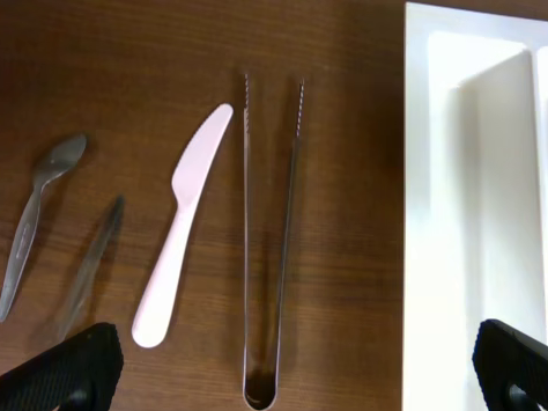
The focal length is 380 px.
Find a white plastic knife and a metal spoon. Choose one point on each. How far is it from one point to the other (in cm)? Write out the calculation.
White plastic knife: at (192, 168), depth ≈ 26.2 cm
Metal spoon: at (57, 163), depth ≈ 25.4 cm
Difference in the image plane ≈ 9.1 cm
Depth difference = 26.2 - 25.4 = 0.8 cm
Total distance = sqrt(difference in the image plane^2 + depth difference^2) = sqrt(9.1^2 + 0.8^2) = 9.1 cm
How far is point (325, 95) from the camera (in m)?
0.286
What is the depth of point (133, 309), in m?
0.244
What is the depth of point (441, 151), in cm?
28.8
